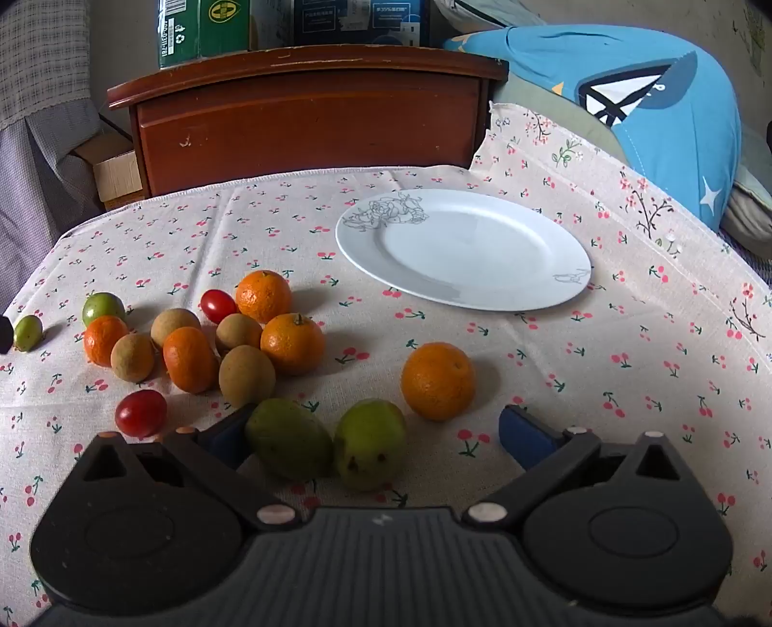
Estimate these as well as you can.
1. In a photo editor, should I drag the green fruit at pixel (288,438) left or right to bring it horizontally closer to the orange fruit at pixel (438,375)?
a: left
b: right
b: right
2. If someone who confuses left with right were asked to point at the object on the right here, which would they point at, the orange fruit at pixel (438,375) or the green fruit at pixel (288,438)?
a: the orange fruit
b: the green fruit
b: the green fruit
